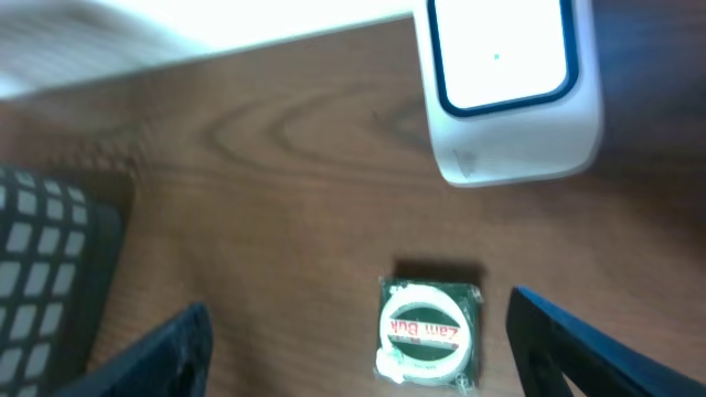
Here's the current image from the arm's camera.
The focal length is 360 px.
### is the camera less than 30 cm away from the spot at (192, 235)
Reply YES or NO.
NO

